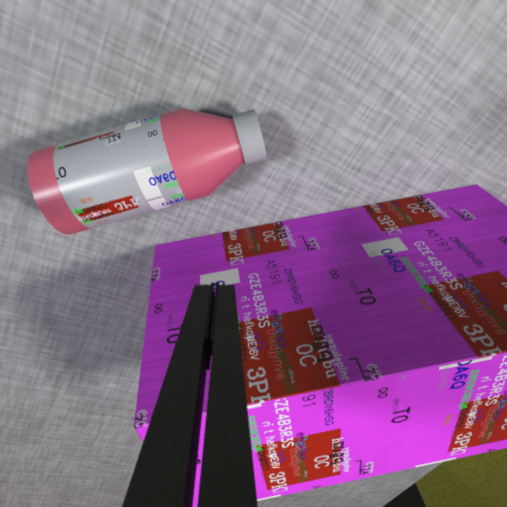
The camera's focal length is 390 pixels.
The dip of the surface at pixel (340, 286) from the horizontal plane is 90 deg.
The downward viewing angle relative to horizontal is 54 deg.
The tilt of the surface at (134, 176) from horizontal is 14 deg.
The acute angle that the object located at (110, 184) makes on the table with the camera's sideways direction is 13 deg.
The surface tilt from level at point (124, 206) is 22 deg.
